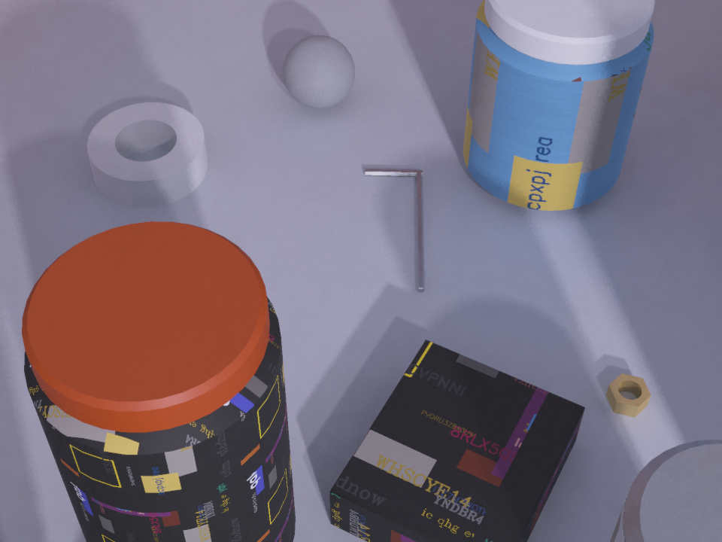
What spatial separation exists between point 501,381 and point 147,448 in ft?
0.61

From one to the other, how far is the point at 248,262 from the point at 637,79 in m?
0.25

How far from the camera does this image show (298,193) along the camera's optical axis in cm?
57.9

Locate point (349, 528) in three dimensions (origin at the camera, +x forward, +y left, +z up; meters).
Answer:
(0.447, 0.005, -0.104)

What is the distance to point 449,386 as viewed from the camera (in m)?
0.47

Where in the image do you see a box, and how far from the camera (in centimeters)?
(456, 456), 44.3 centimeters

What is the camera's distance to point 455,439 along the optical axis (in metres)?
0.45

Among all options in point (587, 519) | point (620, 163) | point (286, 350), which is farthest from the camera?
point (620, 163)

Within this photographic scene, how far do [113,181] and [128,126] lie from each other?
39 mm

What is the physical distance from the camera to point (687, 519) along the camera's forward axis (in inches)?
12.62

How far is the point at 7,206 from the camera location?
1.875ft

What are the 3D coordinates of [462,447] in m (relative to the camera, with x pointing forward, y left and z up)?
(0.446, -0.041, -0.071)

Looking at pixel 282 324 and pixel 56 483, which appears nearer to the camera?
pixel 56 483

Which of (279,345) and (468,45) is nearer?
(279,345)

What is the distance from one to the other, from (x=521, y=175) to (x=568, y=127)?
0.04 metres

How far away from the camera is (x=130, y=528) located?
0.37m

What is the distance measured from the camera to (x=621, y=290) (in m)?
0.54

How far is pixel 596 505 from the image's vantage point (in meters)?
0.46

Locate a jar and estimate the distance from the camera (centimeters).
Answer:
(162, 388), 32.1 centimeters
